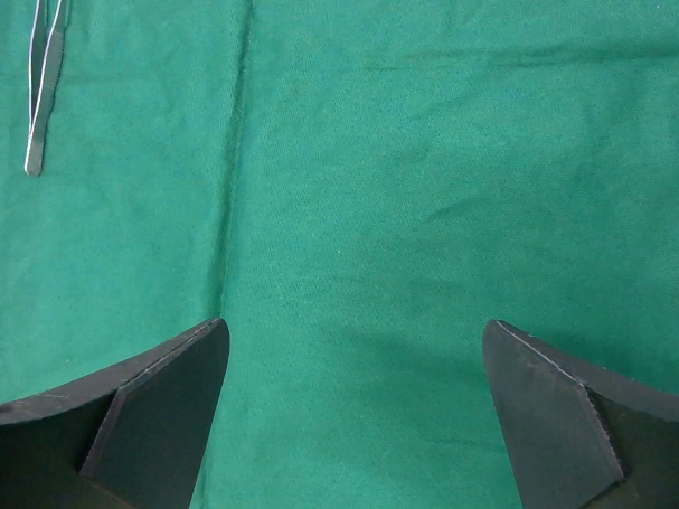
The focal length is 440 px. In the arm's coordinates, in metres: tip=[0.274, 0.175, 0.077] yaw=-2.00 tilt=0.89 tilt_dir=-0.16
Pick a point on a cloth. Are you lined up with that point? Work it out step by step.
Cloth: pixel (364, 179)
Where the gripper would land if lowered straight down: (396, 301)
Error right in the picture ≈ -0.017 m
Error up in the picture ≈ 0.061 m
Picture right, in the arm's axes = (cos(yaw), sin(yaw)) = (cos(-2.00), sin(-2.00)) = (-0.416, -0.909)
Picture up, in the arm's axes = (-sin(yaw), cos(yaw)) = (0.909, -0.416)
Move = error right × picture right + error up × picture up = -0.017 × (-0.416, -0.909) + 0.061 × (0.909, -0.416) = (0.063, -0.010) m
Target = tip + move = (0.274, 0.175) + (0.063, -0.010) = (0.337, 0.165) m
Distance to move = √(0.063² + (-0.010)²) = 0.064 m
Lined up (within 0.02 m)? 0.064 ≥ 0.02, so no
